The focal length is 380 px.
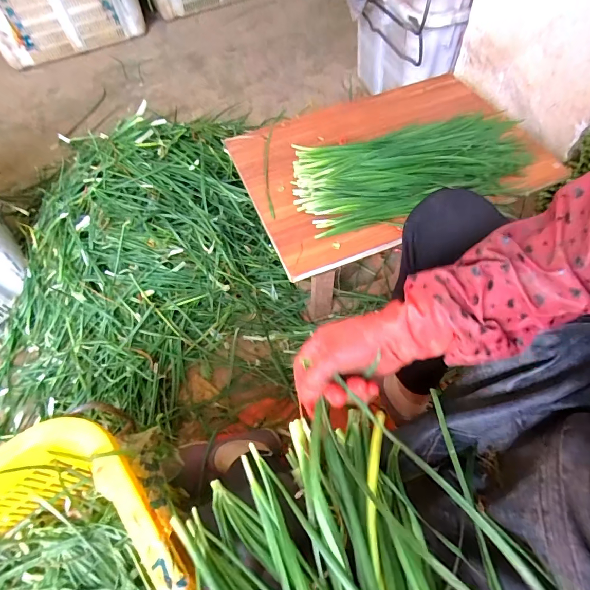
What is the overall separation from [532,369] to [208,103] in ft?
4.344

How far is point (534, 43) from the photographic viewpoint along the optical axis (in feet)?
2.593

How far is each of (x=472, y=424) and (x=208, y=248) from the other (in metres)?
0.613

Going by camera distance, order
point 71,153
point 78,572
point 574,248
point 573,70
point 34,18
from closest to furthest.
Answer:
point 574,248
point 78,572
point 573,70
point 71,153
point 34,18

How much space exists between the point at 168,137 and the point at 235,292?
391 mm

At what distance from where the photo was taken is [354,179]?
629 mm

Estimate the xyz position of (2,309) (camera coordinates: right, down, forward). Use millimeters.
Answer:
(-680, 33, 878)

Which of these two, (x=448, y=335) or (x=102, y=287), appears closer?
(x=448, y=335)

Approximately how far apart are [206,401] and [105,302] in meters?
0.298

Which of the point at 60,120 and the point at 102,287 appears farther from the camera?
the point at 60,120

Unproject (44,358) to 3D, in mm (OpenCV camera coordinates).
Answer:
(-542, 137, 817)

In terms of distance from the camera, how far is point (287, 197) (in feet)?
2.256

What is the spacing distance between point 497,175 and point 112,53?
1.654 m

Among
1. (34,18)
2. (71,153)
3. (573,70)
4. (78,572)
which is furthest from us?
(34,18)

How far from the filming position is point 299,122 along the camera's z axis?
79.5cm

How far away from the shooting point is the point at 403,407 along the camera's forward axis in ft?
2.238

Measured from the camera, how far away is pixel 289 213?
66.9 centimetres

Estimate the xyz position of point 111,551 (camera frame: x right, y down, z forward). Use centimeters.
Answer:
(-23.4, 32.7, 48.2)

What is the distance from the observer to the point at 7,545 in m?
0.477

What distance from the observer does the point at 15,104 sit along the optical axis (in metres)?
1.387

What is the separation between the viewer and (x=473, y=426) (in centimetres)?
41.2

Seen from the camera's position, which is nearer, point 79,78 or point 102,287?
point 102,287

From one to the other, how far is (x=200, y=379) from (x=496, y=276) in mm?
650
